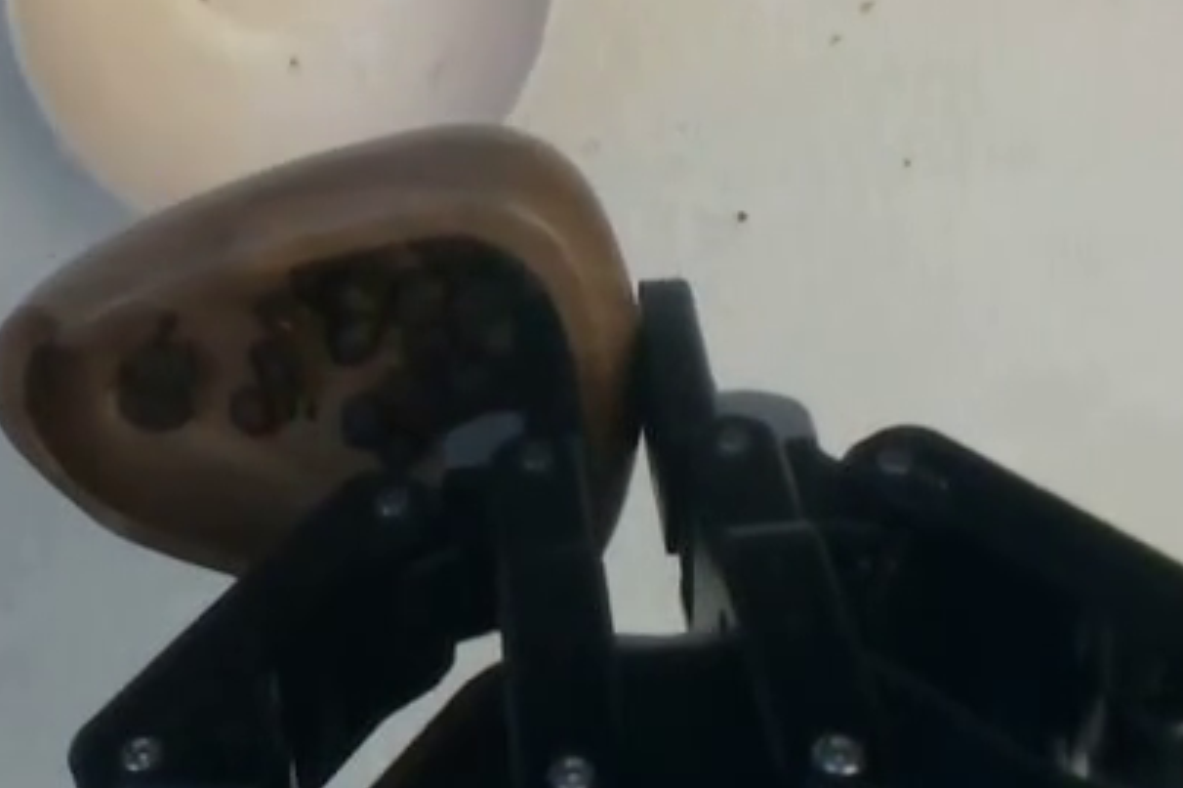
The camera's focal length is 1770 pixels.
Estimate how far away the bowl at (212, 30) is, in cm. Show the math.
Physical size ~ 11.7 cm
Edge pixels: (16, 46), (540, 46)
Size in pixels = 540 - 16 = 524 px
Distance = focal length * physical size / size in pixels = 1770 * 11.7 / 524 = 39.5 cm
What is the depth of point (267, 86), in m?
0.444
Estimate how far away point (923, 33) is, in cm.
46.2
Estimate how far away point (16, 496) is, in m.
0.510
